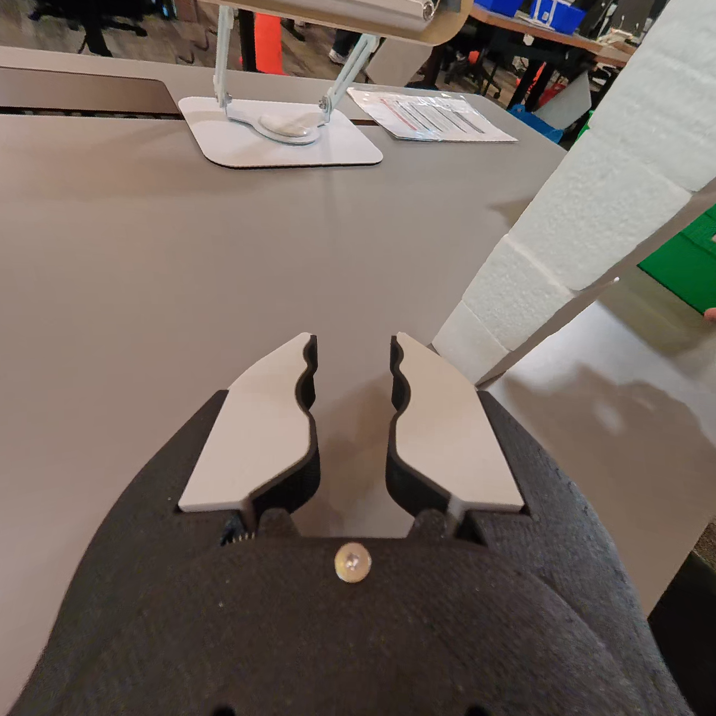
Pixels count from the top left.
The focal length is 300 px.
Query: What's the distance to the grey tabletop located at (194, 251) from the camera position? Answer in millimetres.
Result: 241 mm
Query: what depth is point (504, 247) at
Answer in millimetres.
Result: 165 mm
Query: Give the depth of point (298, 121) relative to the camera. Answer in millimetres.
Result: 389 mm
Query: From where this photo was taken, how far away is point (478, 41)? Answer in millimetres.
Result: 1851 mm
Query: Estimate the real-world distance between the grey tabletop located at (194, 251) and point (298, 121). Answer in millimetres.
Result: 271 mm
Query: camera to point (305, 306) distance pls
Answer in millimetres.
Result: 235 mm
